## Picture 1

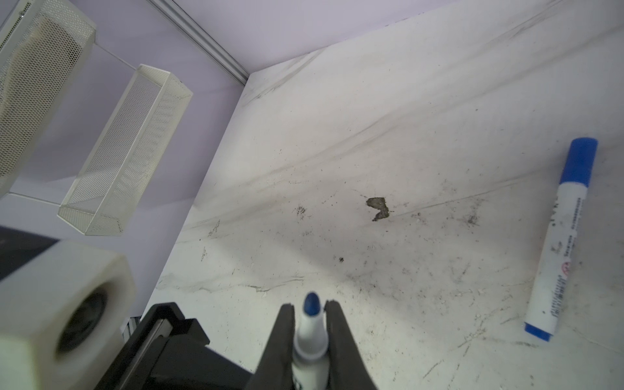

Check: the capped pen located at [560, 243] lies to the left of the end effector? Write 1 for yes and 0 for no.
0

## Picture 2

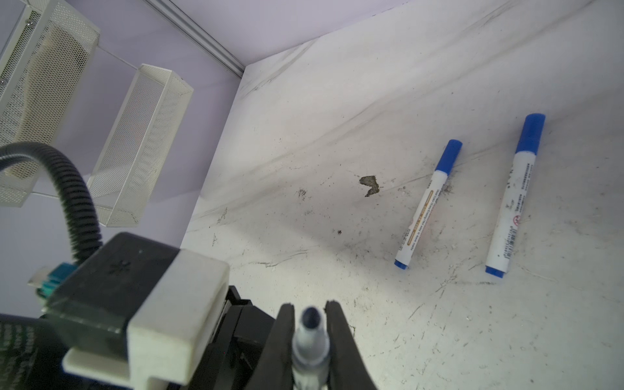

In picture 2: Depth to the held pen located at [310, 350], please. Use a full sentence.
In camera coordinates, the held pen located at [310, 350] has a depth of 6.6 centimetres.

